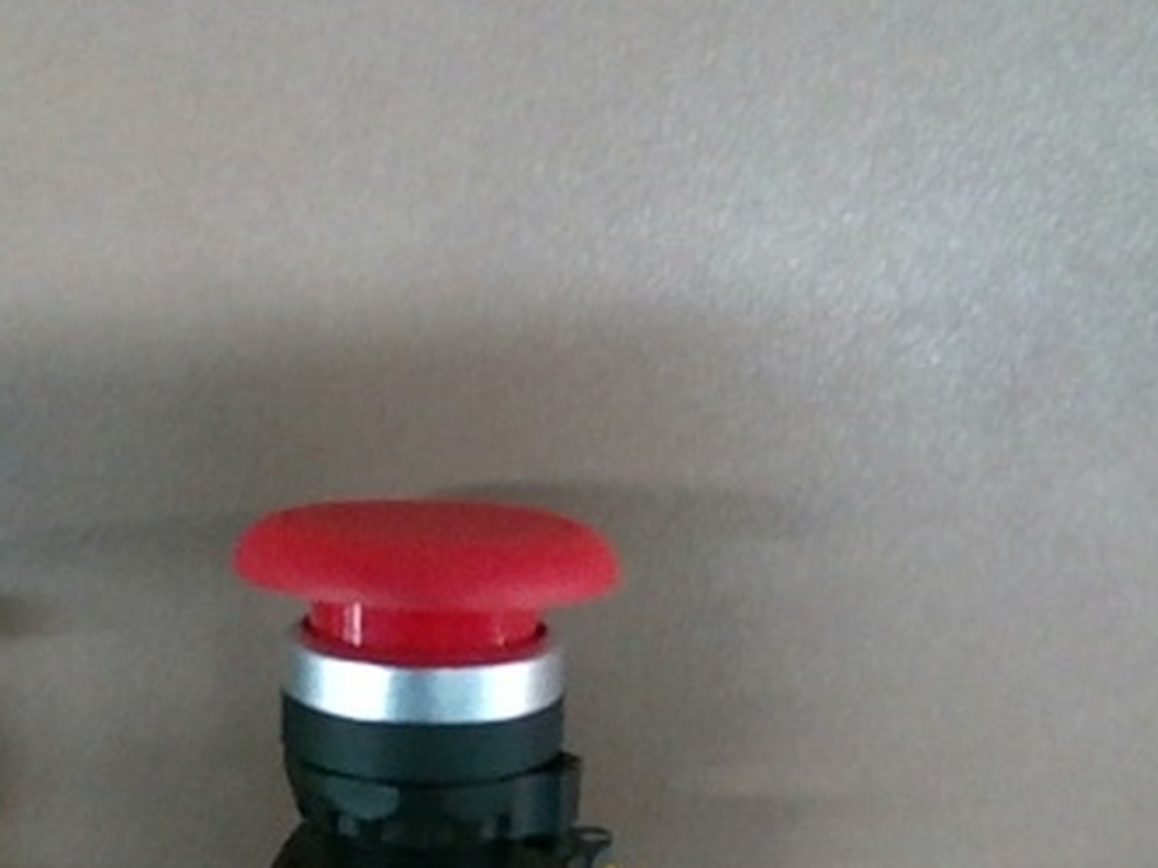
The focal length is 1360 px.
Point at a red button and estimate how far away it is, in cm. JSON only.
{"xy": [428, 586], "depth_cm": 13.3}
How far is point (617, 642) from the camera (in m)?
0.165
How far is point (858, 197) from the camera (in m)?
0.153
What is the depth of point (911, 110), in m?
0.151
